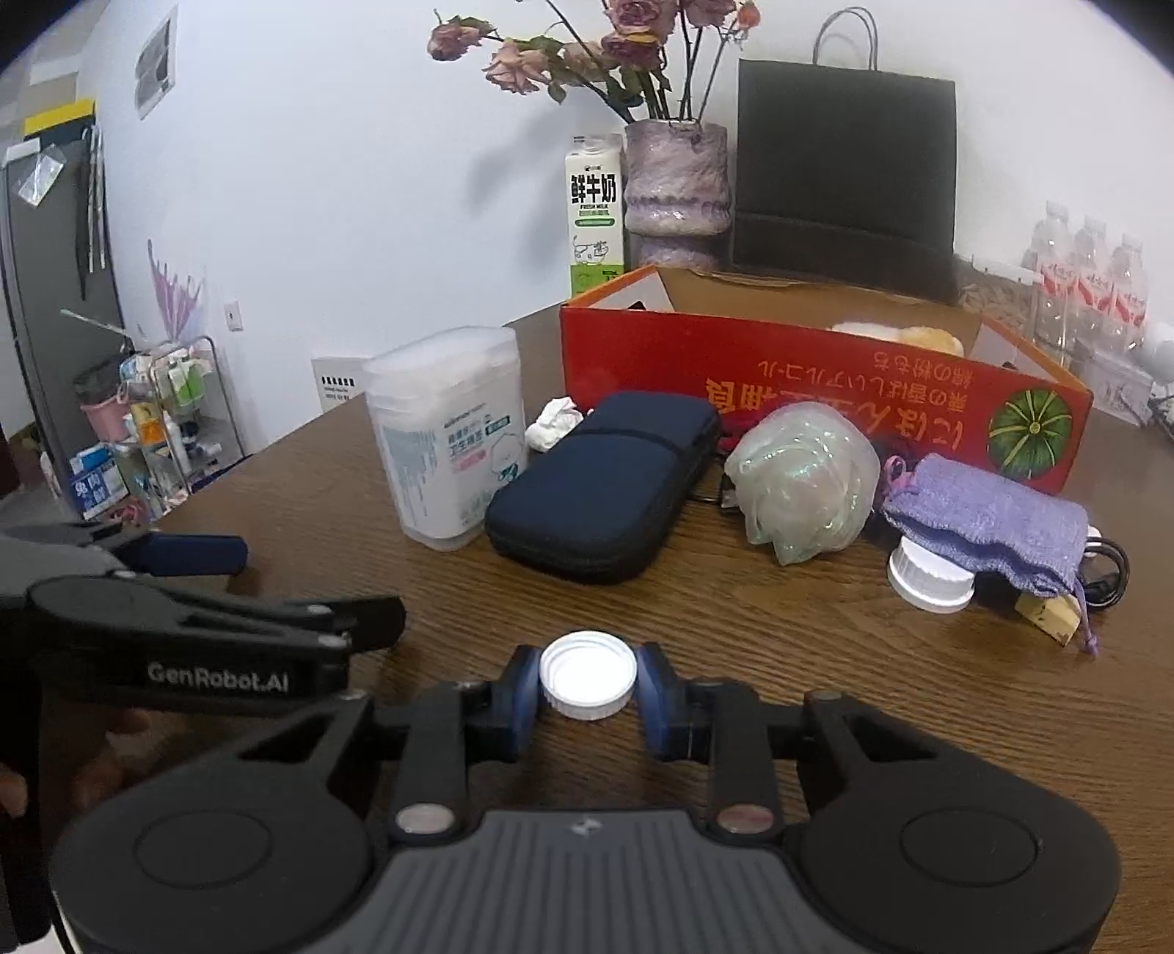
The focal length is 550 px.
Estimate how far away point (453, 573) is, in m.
0.222
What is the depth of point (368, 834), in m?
0.051
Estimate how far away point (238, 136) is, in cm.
89.0
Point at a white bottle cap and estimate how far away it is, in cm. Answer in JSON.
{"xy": [927, 581], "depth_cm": 18.4}
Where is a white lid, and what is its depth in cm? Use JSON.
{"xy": [588, 671], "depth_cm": 15.4}
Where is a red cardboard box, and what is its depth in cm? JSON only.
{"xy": [739, 343], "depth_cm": 27.5}
